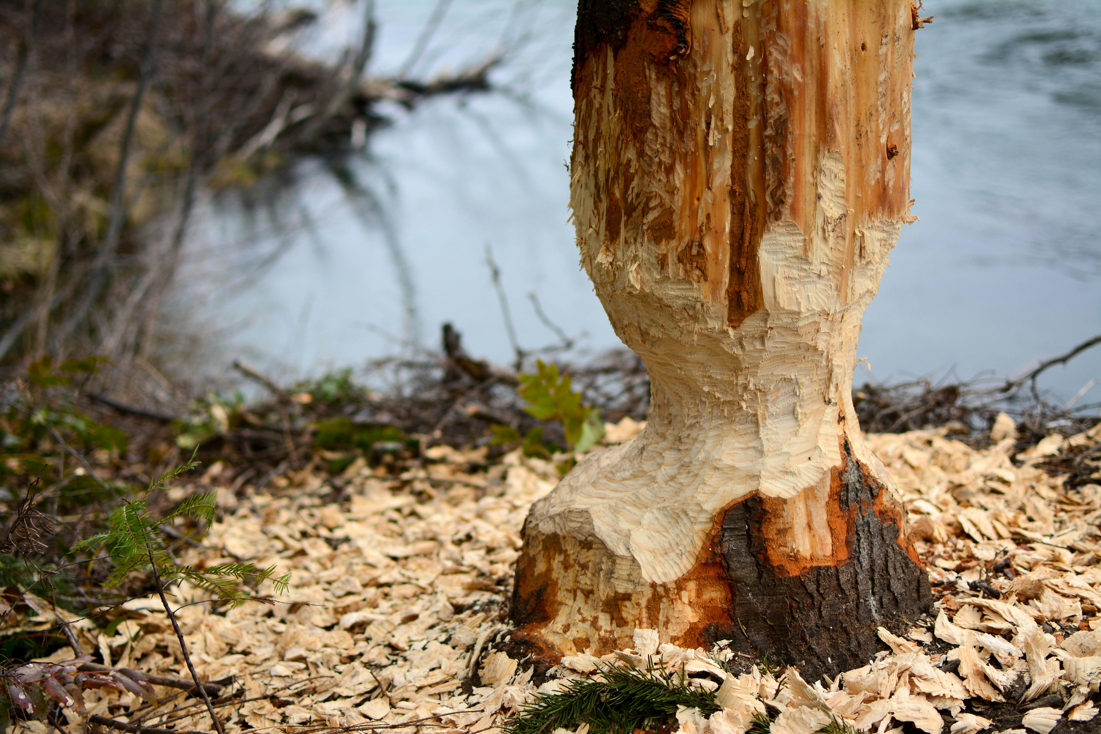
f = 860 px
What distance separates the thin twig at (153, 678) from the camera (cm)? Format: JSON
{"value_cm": 71.2}
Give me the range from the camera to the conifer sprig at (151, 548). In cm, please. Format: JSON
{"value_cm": 61.3}
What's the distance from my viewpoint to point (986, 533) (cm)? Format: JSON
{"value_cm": 82.8}
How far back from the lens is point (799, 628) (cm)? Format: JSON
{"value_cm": 66.2}
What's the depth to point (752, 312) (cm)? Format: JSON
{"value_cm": 65.0}
